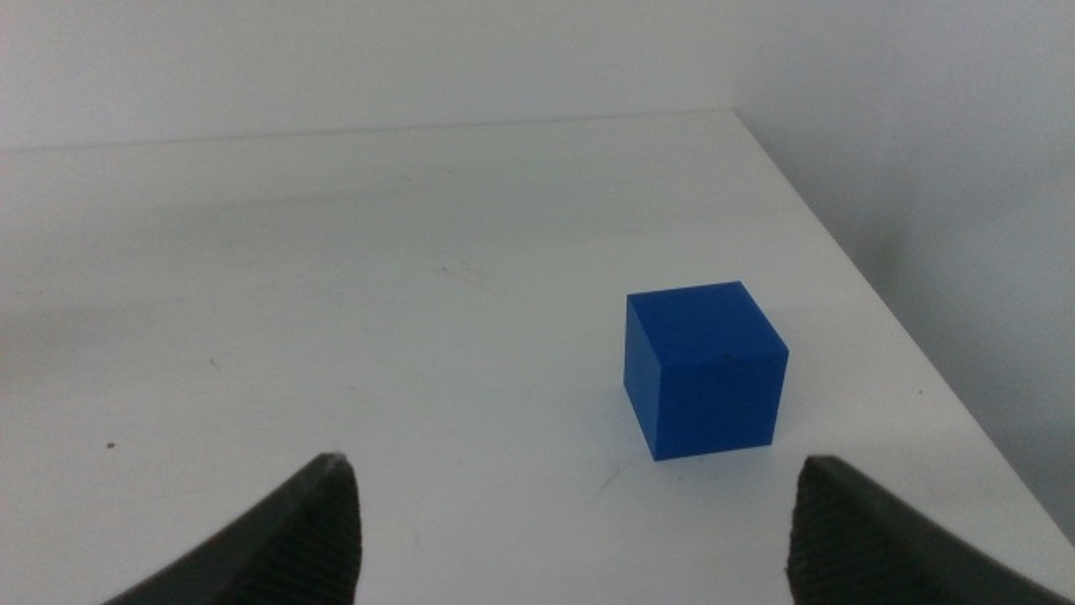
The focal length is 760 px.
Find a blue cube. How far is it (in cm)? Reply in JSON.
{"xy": [702, 367], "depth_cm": 28.7}
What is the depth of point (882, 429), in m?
0.326
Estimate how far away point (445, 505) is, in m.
0.298
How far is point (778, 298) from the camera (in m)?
0.410
